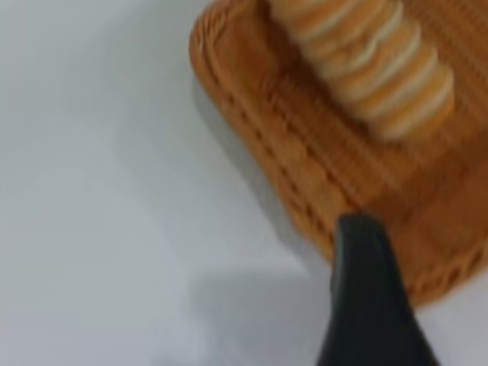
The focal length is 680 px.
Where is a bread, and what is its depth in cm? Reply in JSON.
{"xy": [352, 30], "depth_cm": 35.8}
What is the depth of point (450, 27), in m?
0.436
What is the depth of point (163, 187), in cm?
41.4
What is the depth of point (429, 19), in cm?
43.8
